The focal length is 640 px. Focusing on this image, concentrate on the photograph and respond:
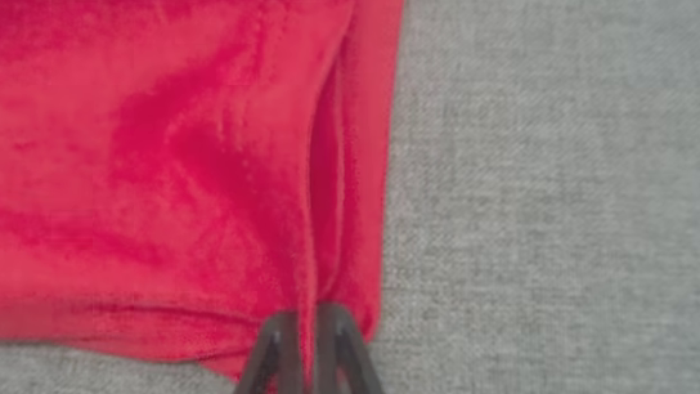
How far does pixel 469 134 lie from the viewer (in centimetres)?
11.3

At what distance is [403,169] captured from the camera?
0.110 m

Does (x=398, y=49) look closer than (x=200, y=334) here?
No

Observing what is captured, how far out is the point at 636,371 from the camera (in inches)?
3.70

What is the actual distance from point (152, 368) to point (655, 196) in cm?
8.5

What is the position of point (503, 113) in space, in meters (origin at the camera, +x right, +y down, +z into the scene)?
(0.026, -0.014, 0.115)

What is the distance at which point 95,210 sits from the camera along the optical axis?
104 mm

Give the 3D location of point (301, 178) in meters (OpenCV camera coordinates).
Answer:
(-0.008, -0.003, 0.100)

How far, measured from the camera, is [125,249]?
101 millimetres

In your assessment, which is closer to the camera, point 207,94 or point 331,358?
point 331,358

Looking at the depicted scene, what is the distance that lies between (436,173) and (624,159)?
1.22 inches

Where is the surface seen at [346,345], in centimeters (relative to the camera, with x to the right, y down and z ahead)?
(0.0, 2.0, 8.6)

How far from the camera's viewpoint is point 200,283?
0.099 m

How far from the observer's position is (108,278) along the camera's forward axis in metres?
0.099

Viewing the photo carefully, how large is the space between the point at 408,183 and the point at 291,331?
0.114 ft

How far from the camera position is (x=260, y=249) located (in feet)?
0.330

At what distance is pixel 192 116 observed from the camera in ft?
0.354

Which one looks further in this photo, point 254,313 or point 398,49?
point 398,49

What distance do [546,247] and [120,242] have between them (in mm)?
69
